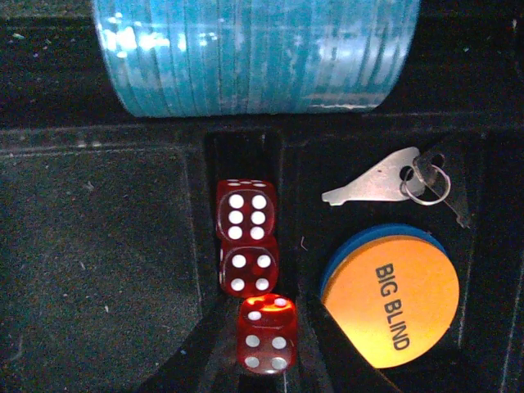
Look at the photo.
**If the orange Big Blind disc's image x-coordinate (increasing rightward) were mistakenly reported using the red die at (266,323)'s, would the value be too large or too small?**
Too small.

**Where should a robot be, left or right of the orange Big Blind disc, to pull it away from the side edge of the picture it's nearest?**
Left.

